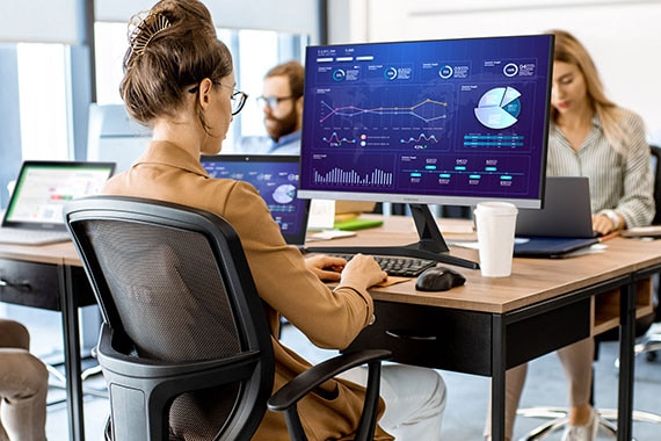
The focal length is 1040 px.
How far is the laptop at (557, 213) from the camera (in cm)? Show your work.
Opposite edges: (515, 235), (596, 235)
True span: about 21.1 cm
Span in pixels = 596 - 515 = 81 px
Distance = focal length * true span / span in pixels = 1040 * 21.1 / 81 = 270.9 cm
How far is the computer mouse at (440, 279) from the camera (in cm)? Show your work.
Opposite edges: (416, 280), (466, 280)
True span: about 10.2 cm
Span in pixels = 466 - 416 = 50 px
Distance = focal length * true span / span in pixels = 1040 * 10.2 / 50 = 212.2 cm
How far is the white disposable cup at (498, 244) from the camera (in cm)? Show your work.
Opposite edges: (496, 201), (496, 277)
True span: about 16.5 cm
Span in pixels = 277 - 201 = 76 px
Distance = focal length * true span / span in pixels = 1040 * 16.5 / 76 = 225.8 cm
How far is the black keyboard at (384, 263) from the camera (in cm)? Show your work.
Opposite edges: (331, 255), (435, 265)
True span: about 24.1 cm
Span in pixels = sqrt((435 - 331)^2 + (265 - 255)^2) = 104 px
Distance = focal length * true span / span in pixels = 1040 * 24.1 / 104 = 241.0 cm
